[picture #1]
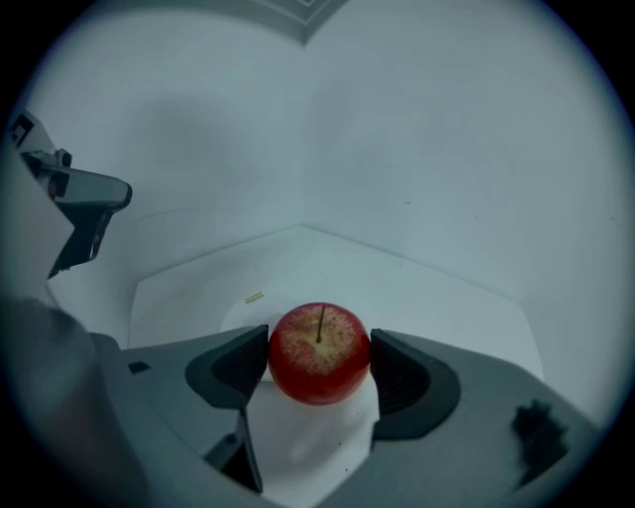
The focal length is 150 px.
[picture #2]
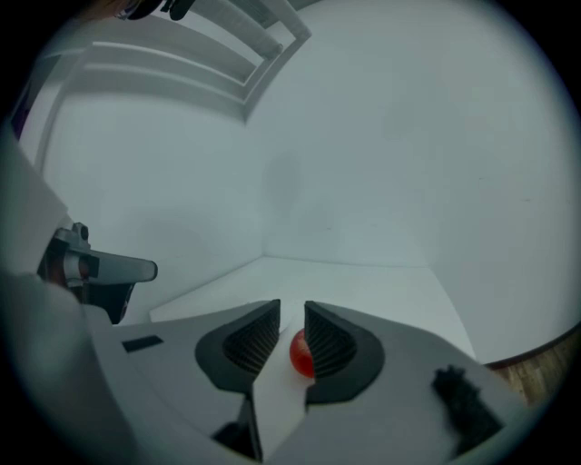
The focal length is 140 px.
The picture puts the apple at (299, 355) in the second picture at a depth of 15.2 centimeters.
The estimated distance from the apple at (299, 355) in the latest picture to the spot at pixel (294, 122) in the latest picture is 75.5 centimeters.
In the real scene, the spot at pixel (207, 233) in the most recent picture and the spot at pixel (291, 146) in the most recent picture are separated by 52.8 centimeters, point to point.
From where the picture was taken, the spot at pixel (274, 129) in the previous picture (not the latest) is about 41.6 centimeters away.
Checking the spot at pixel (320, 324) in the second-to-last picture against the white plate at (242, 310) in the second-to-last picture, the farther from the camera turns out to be the white plate at (242, 310) in the second-to-last picture.
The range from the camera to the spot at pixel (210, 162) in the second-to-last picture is 32.6 centimeters.
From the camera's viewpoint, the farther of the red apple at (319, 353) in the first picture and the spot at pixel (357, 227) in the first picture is the spot at pixel (357, 227) in the first picture.
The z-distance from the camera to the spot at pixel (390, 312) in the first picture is 22.9 centimeters.
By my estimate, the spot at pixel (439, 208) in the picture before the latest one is 29.2 centimeters from the camera.
